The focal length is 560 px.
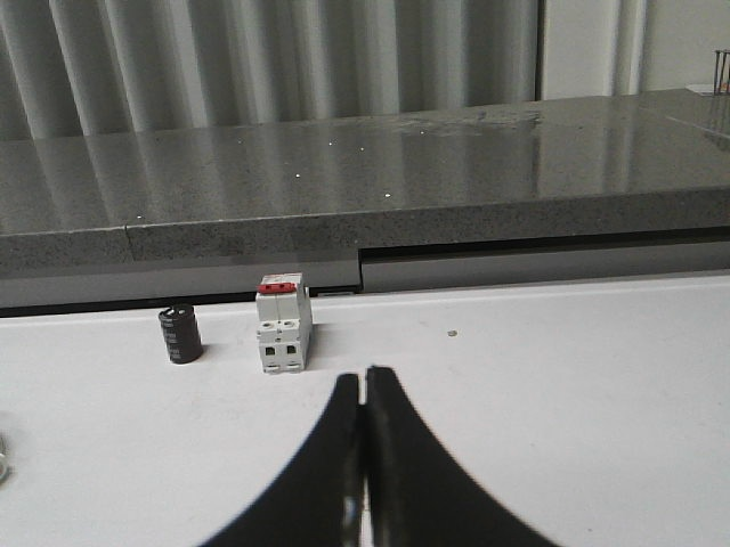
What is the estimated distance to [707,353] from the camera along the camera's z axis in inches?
17.89

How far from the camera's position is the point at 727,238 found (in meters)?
0.574

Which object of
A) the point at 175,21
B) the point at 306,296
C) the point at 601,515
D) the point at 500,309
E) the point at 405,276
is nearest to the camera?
the point at 601,515

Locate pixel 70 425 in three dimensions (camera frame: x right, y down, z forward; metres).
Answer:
(-0.224, 0.127, 0.436)

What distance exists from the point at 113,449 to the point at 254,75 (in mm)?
852

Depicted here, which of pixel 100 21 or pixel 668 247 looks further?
pixel 100 21

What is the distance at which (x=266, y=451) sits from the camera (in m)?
0.391

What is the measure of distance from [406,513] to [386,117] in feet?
3.420

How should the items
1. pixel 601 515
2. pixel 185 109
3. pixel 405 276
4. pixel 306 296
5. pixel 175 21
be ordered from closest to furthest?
1. pixel 601 515
2. pixel 306 296
3. pixel 405 276
4. pixel 175 21
5. pixel 185 109

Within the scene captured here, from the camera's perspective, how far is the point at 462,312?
546 mm

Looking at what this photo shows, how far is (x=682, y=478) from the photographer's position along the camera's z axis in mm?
341

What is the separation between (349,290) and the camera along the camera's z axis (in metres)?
0.595

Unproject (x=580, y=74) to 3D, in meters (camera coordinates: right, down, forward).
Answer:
(0.416, -0.354, 1.078)

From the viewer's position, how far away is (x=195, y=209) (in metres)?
0.599

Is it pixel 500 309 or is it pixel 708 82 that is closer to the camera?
pixel 500 309

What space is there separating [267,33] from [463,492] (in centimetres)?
111.5

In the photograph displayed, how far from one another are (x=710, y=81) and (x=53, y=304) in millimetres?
1199

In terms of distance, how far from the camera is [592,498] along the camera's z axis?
0.332m

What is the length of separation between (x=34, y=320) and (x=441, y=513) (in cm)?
64.4

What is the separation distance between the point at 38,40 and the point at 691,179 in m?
1.146

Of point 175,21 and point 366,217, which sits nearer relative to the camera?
point 366,217

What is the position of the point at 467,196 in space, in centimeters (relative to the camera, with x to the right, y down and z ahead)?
(10.7, -6.5, 57.0)

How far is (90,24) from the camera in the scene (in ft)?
3.556
